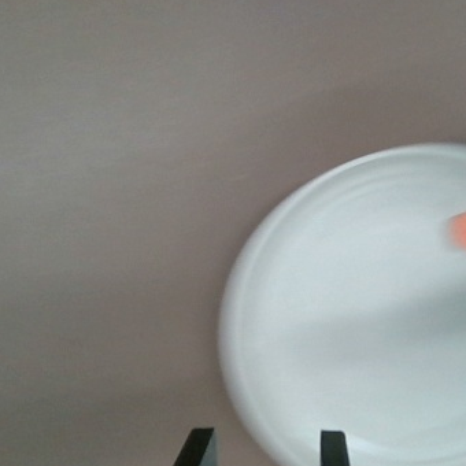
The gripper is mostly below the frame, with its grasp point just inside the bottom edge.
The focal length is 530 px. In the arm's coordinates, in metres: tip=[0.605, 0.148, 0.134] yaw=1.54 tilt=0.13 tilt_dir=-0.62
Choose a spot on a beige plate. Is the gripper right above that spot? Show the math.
Beige plate: pixel (411, 350)
Where the gripper would land: (299, 326)
Gap right in the image ≈ 0.061 m
Gap up in the image ≈ -0.015 m
Image right, in the arm's axes = (cos(yaw), sin(yaw)) = (cos(1.54), sin(1.54)) = (0.031, 1.000)
Image up, in the arm's axes = (-sin(yaw), cos(yaw)) = (-1.000, 0.031)
Move = gap right * image right + gap up * image up = 0.061 * (0.031, 1.000) + (-0.015) * (-1.000, 0.031) = (0.017, 0.061) m
Goal = tip + move = (0.605, 0.148) + (0.017, 0.061) = (0.622, 0.209) m
Distance to move = sqrt(0.017^2 + 0.061^2) = 0.063 m
Lined up (within 0.02 m)? 0.063 >= 0.02, so no
